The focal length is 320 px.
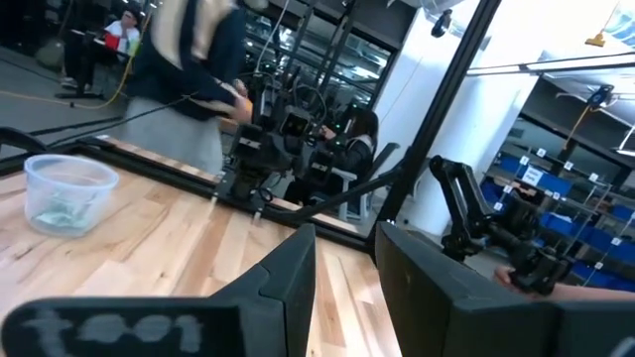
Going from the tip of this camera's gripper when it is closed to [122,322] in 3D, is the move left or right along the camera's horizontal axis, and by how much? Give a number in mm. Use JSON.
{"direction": "left", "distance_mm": 32}

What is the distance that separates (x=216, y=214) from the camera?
0.708m

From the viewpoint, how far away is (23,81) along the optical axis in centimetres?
342.5

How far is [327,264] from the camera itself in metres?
0.706

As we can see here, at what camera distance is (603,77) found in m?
3.543

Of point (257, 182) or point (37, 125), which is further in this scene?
point (37, 125)

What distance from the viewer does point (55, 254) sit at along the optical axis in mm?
403

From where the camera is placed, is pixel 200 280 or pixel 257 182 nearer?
pixel 200 280

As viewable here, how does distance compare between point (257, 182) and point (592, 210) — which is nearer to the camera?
point (257, 182)

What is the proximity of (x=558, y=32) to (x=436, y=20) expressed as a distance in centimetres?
128.7

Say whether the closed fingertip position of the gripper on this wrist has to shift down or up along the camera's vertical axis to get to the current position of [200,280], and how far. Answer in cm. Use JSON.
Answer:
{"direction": "down", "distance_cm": 12.8}

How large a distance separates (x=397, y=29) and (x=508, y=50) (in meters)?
1.314

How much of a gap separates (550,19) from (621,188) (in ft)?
8.722

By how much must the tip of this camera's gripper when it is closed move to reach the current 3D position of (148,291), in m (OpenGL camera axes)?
(-0.232, -0.123, -0.304)

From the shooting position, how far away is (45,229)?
0.427 metres

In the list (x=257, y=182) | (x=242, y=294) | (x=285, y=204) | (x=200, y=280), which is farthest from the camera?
(x=285, y=204)

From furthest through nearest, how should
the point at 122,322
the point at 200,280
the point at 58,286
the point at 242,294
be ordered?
the point at 200,280 → the point at 58,286 → the point at 242,294 → the point at 122,322

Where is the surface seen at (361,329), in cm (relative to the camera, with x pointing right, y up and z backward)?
(6.9, -24.4, -52.7)

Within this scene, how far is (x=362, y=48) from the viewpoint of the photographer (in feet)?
13.476

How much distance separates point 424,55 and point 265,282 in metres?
4.457

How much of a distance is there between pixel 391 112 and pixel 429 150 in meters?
3.464

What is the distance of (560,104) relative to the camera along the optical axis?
422.6 centimetres

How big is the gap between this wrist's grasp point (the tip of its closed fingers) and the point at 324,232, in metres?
0.731

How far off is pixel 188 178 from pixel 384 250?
2.529ft

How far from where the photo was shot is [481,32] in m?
0.708

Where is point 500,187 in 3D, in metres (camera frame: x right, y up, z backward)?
(2.545, -0.092, -4.494)

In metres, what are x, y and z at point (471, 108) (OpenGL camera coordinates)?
(1.893, 0.907, -3.978)
